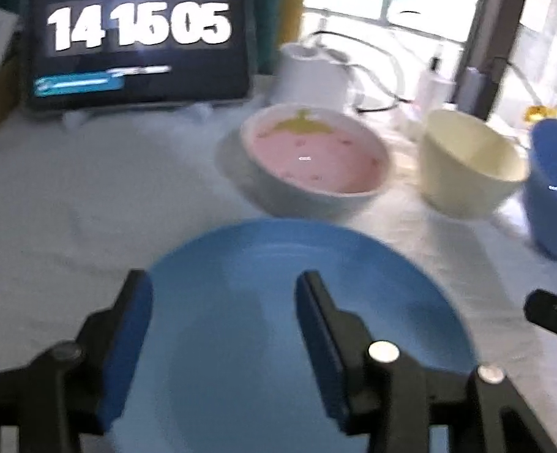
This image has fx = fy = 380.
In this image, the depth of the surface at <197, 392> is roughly 7.3 in.
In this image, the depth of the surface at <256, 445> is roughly 6.7 in.
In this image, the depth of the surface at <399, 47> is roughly 73.2 in.
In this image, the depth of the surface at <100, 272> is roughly 8.8 in.
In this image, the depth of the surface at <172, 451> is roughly 6.2 in.
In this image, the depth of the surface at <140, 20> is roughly 12.6 in.
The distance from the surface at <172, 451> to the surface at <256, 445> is 1.7 in.
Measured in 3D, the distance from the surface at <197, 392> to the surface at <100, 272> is 4.0 in.
